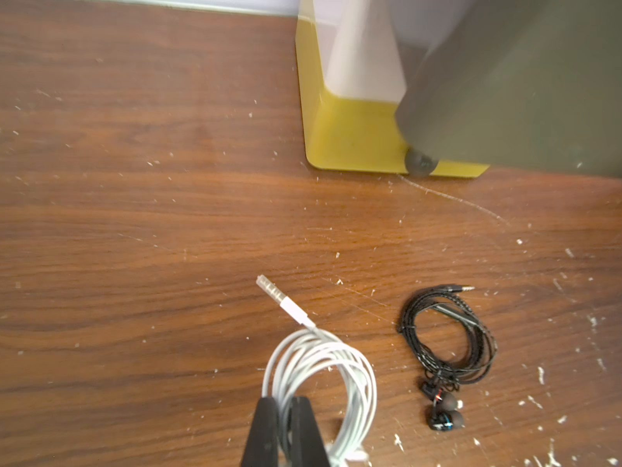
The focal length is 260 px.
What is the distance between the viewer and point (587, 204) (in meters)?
0.347

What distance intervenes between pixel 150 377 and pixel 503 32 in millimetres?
224

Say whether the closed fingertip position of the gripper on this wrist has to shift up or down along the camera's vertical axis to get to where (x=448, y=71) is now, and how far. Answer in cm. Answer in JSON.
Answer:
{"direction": "up", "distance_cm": 10.1}

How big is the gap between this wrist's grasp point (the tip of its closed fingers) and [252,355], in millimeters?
102

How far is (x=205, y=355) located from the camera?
0.175m

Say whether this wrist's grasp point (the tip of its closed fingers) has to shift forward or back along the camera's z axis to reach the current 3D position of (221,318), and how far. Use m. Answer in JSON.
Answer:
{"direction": "forward", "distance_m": 0.099}

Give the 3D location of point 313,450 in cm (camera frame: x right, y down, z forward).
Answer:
(0.1, 5.2, 6.4)

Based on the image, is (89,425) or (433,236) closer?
(89,425)

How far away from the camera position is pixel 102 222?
0.662 feet

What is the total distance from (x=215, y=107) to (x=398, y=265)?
24.3 centimetres

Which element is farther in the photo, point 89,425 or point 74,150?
point 74,150

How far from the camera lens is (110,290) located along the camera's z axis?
18.0 cm

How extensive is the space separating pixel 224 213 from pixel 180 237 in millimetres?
42

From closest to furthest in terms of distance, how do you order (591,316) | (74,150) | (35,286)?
1. (35,286)
2. (74,150)
3. (591,316)

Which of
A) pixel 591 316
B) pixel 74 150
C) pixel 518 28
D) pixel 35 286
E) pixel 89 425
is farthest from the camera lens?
pixel 591 316

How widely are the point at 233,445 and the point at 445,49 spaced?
0.211 metres

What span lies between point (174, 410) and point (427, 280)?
225 millimetres

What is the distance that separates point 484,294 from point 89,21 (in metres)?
0.505

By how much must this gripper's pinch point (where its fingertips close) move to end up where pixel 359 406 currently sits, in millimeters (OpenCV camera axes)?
(26, 8, 12)

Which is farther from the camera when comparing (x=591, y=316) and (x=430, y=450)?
(x=591, y=316)

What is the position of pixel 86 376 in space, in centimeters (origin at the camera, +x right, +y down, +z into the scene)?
(-14.7, 8.7, 15.4)

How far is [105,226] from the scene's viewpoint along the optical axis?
0.658ft

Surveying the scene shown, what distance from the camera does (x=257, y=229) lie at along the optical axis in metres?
0.231

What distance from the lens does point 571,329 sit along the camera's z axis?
0.261 metres

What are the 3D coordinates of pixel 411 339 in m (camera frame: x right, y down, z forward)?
(0.079, 0.079, 0.211)

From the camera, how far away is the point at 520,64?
75 millimetres

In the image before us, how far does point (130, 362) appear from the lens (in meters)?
0.163
